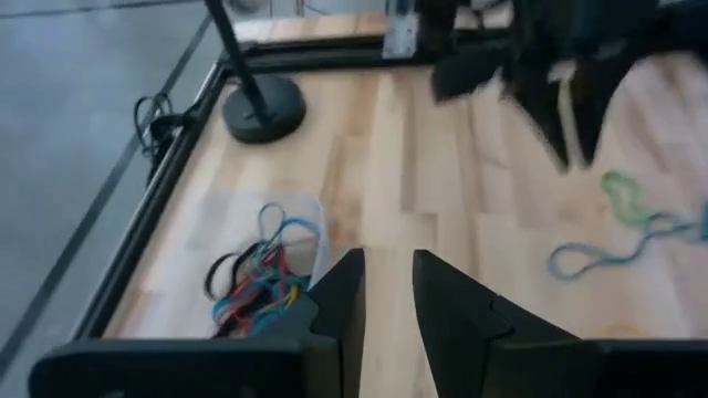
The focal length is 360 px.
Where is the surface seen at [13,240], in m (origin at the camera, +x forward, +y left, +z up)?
(1.665, 1.612, -0.179)

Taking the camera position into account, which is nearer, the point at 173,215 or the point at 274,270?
the point at 274,270

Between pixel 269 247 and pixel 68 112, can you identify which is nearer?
pixel 269 247

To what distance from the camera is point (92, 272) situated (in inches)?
59.17

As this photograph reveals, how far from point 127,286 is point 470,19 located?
63.2 cm

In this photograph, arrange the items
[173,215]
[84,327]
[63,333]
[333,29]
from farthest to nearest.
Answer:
[63,333] > [333,29] > [173,215] > [84,327]

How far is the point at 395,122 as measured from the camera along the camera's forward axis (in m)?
0.51

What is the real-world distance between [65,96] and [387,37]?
8.440ft

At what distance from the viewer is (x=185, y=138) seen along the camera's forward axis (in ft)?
1.75

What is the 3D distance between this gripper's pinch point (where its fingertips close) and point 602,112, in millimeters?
234

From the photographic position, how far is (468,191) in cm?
43.0

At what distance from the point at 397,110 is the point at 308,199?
0.19m

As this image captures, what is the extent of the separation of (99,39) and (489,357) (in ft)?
11.27

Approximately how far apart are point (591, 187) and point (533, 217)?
0.263 feet

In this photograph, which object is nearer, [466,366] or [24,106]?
[466,366]

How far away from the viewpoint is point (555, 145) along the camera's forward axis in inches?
10.44

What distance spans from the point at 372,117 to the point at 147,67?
239.0 centimetres

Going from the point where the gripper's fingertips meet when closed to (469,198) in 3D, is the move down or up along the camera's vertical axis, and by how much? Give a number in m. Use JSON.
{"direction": "up", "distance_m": 0.024}

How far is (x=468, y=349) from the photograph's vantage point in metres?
0.07

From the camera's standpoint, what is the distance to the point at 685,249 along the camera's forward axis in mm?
355

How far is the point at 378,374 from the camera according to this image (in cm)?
33.1

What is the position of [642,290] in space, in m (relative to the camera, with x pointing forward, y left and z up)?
(0.339, -0.273, -0.084)

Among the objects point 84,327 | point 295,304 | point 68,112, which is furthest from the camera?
point 68,112

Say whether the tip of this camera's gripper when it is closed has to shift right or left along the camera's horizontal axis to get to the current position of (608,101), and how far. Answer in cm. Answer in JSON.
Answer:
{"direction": "right", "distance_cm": 16.8}

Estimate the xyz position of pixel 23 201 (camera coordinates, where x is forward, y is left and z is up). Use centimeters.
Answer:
(179.6, 168.9, 0.4)

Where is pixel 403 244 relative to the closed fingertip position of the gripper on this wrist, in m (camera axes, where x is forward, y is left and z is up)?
(0.293, -0.042, -0.029)

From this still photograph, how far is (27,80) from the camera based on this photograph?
2.42 m
